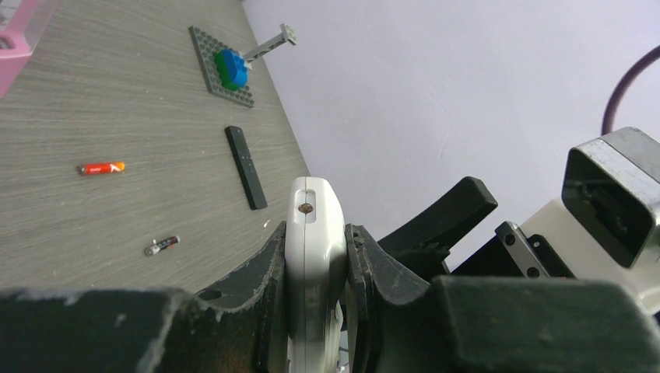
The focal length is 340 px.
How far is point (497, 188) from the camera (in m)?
0.770
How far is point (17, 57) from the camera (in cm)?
24.4
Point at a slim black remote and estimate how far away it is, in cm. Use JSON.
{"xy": [234, 132], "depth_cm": 57.8}
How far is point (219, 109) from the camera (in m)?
0.581
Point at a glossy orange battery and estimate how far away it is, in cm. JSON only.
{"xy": [93, 169], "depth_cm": 32.3}
